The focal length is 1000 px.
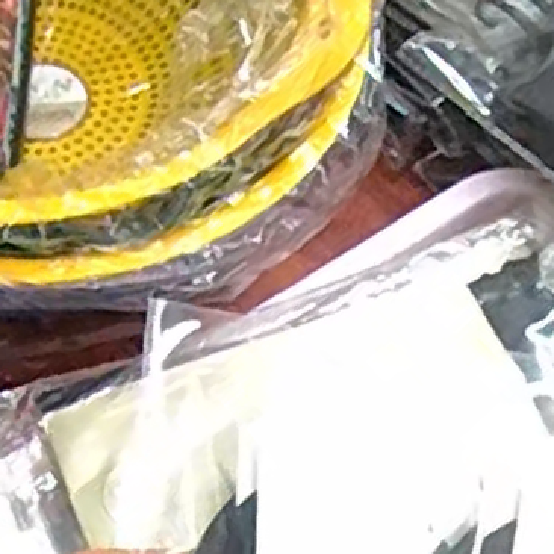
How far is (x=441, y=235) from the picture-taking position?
1.397ft

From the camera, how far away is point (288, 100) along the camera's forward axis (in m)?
0.36

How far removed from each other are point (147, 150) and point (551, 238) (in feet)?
0.57

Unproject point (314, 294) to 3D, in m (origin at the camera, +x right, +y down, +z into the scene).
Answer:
(0.014, 0.007, 0.393)

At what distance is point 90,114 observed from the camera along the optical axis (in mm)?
479

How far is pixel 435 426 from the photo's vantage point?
34.1 centimetres

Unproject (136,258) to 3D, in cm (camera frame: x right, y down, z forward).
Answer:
(-5.0, -0.7, 35.2)

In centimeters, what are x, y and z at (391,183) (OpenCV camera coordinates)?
(5.8, -4.9, 53.9)

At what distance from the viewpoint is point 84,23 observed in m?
0.49

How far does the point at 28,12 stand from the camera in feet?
1.43

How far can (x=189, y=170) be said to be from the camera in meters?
0.35

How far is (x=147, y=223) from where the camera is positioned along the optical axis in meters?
0.35

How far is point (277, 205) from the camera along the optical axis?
0.37 metres
